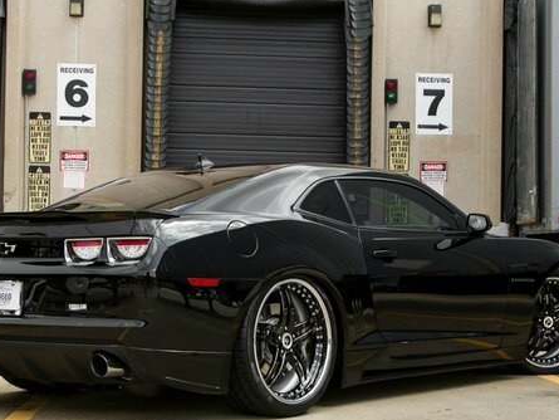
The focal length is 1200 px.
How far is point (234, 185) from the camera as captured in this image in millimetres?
6404

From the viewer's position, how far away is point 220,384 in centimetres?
576

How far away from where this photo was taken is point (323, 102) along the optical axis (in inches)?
669

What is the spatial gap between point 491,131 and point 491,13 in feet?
5.54

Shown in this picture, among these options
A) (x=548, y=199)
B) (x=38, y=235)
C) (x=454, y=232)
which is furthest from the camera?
(x=548, y=199)

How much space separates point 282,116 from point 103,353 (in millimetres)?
11461

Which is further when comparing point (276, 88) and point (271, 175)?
point (276, 88)

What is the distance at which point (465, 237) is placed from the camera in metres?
7.30

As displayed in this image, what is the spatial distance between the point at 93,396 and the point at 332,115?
10.6 metres

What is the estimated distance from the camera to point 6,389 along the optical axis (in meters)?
7.17

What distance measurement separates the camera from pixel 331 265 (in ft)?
20.6

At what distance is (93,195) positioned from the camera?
6970mm

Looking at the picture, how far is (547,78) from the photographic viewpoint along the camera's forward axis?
14.8 m

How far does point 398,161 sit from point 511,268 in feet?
30.4

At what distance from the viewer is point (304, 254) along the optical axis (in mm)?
6132

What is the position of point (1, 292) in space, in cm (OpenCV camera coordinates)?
(-137, 41, 593)

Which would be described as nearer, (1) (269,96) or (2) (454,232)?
(2) (454,232)

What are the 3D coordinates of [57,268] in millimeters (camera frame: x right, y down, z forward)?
(-1064, 279, 5755)

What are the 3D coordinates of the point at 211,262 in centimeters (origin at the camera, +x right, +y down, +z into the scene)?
(-32, 25, 575)

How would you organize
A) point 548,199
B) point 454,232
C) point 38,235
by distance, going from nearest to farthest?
point 38,235 → point 454,232 → point 548,199

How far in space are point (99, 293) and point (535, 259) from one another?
3.24 meters

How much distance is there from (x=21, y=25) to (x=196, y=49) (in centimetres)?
240

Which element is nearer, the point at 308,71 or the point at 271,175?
the point at 271,175
